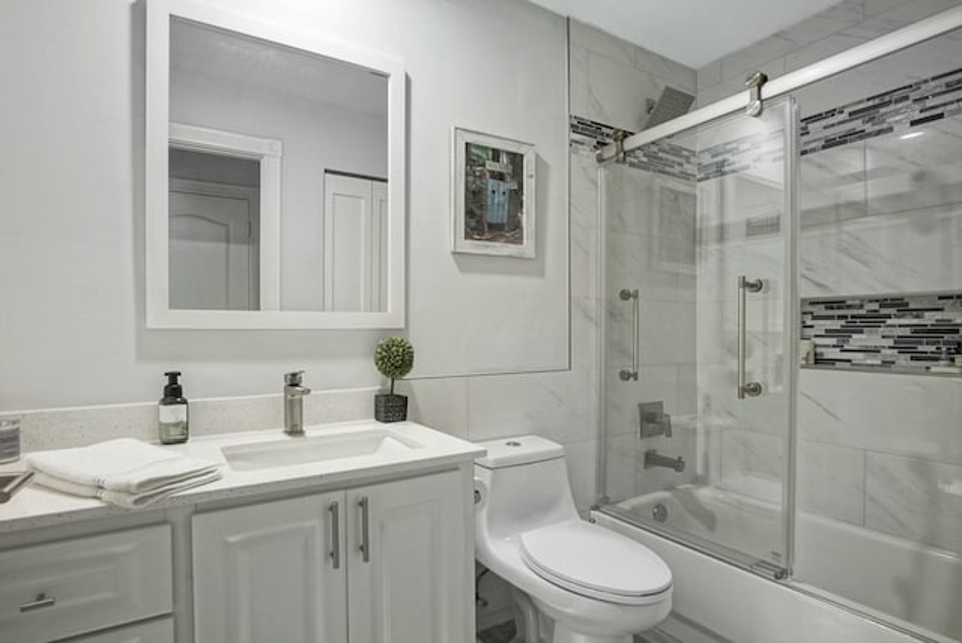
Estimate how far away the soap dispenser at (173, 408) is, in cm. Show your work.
Edge pixels: (173, 370), (173, 444)
Real size: about 18.6 cm
Apparent size = 444 - 370 = 74 px
Focal length: about 530 px
Distance from the camera = focal length * real size / apparent size = 530 * 18.6 / 74 = 133.2 cm
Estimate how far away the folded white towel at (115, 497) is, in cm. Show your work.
Edge pixels: (31, 481), (219, 479)
Real size: about 34.0 cm
Apparent size = sqrt((219 - 31)^2 + (481 - 479)^2) = 188 px
Distance from the camera = focal length * real size / apparent size = 530 * 34.0 / 188 = 95.9 cm
